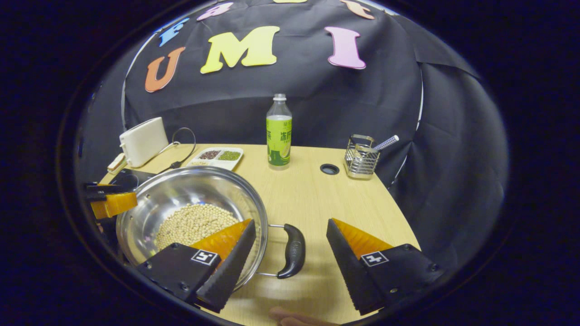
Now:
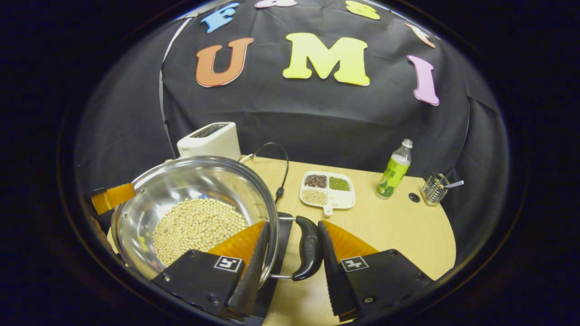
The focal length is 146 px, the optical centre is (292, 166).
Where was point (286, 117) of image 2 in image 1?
[204, 107]
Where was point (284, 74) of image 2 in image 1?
[201, 71]
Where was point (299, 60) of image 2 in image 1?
[214, 56]
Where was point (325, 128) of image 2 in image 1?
[236, 110]
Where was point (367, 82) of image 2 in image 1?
[273, 60]
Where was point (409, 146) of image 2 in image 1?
[282, 98]
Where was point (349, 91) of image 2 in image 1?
[256, 72]
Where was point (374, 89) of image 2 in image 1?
[281, 65]
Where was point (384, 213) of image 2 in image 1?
[267, 181]
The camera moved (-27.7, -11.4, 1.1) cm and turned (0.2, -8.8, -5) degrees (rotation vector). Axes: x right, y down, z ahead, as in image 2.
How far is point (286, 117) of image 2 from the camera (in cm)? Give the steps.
Match in image 1: (204, 107)
Lens distortion: too large to triangulate
Depth by eye ≈ 59.4 cm
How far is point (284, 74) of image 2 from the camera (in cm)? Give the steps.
Match in image 1: (201, 71)
Lens distortion: too large to triangulate
Depth by eye ≈ 49.7 cm
